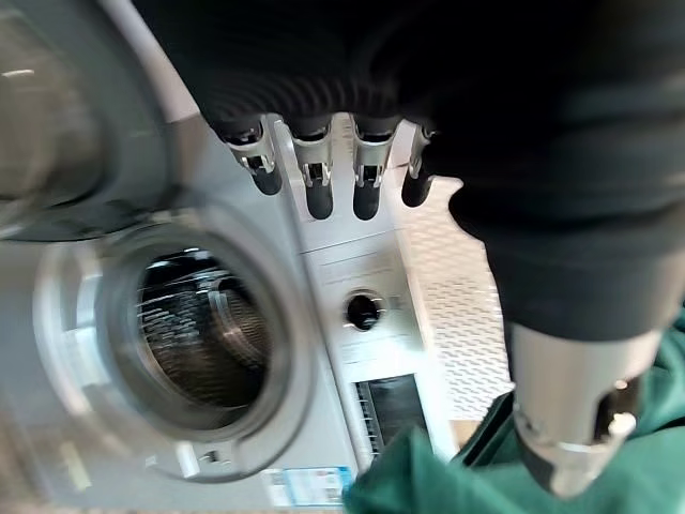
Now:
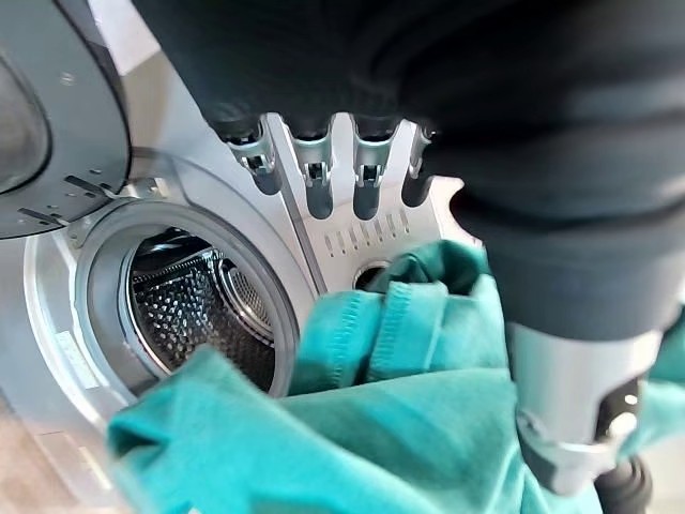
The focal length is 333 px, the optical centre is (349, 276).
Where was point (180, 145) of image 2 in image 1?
[210, 183]
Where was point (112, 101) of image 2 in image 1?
[175, 151]
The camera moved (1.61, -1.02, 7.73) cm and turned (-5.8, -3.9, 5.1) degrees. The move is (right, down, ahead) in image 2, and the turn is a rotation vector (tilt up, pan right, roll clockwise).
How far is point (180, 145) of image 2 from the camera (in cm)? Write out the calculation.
In image 1: (210, 183)
Lens distortion: small
With the camera's turn undone = (210, 183) rotated by (5.8, 3.9, -5.1) degrees = (223, 161)
Parallax in x = 223 - 180 = 43 px
Pixels from centre = 223 - 349 = -126 px
Depth = (focal length * move right - pixels from centre * move ahead) / parallax = (333 * 1.61 - (-126) * 7.73) / 43 = (536.13 - (-973.98)) / 43 = 1510.11 / 43 = 35.1 cm
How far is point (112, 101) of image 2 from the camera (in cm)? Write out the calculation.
In image 1: (175, 151)
Lens distortion: small
With the camera's turn undone = (175, 151) rotated by (5.8, 3.9, -5.1) degrees = (185, 131)
Parallax in x = 185 - 112 = 73 px
Pixels from centre = 185 - 349 = -164 px
Depth = (focal length * move right - pixels from centre * move ahead) / parallax = (333 * 1.61 - (-164) * 7.73) / 73 = (536.13 - (-1267.72)) / 73 = 1803.85 / 73 = 24.7 cm
